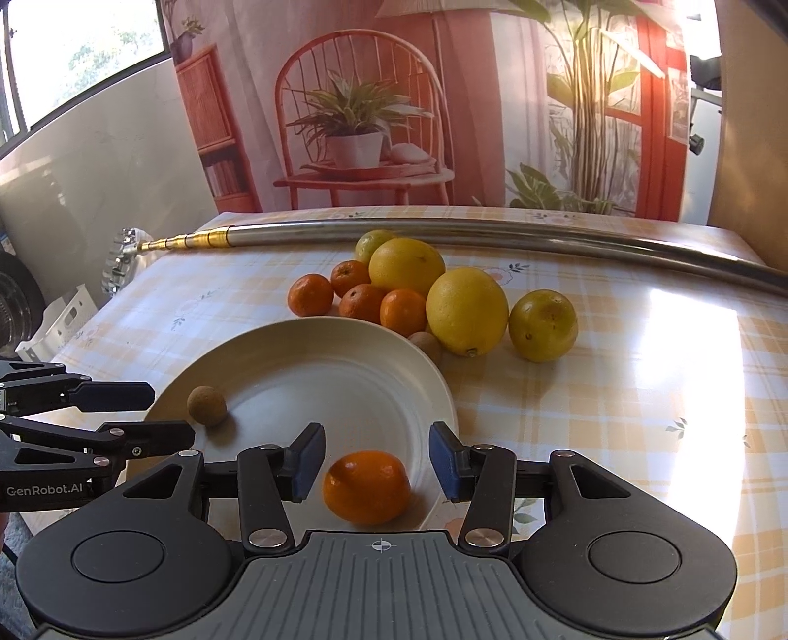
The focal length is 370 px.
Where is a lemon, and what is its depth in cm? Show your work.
Position in the image: (466, 303)
Opposite edges: (437, 337), (498, 284)
Size in pixels = √((498 - 437)² + (337 - 284)²) = 81 px
True size ≈ 5.1 cm
Depth = focal length · true size / size in pixels = 370 · 5.1 / 81 = 23.3 cm
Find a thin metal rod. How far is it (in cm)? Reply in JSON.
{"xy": [496, 234], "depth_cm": 33.9}
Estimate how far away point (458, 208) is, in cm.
46.1
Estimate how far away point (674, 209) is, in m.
0.517
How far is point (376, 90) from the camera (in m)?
0.634
